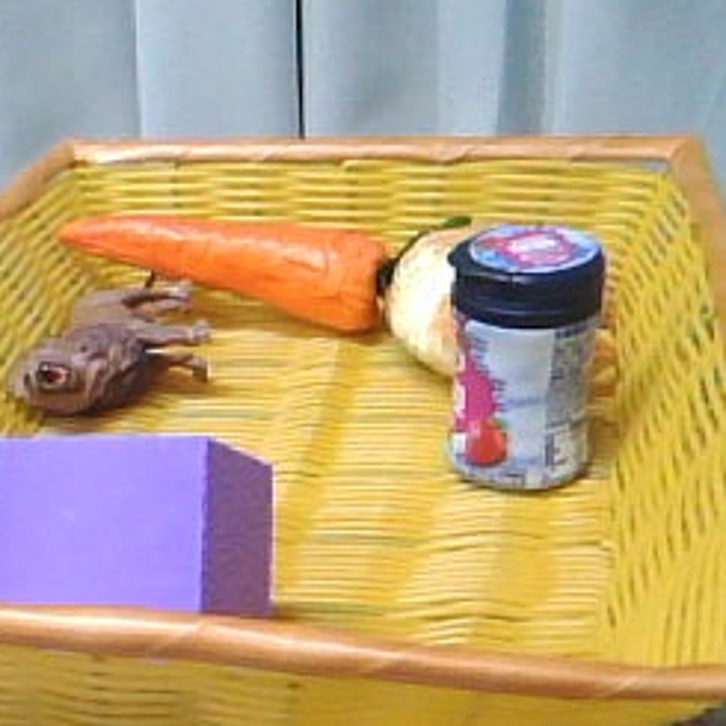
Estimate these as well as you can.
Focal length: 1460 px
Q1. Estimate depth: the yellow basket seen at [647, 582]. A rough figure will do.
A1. ~0.41 meters

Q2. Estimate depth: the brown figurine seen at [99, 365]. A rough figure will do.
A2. ~0.55 meters

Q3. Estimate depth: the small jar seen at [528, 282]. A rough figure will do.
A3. ~0.45 meters

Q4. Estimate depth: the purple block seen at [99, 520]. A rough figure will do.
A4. ~0.35 meters

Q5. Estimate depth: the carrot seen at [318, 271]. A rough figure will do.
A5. ~0.59 meters

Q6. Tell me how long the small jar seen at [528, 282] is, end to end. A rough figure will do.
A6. ~0.09 meters

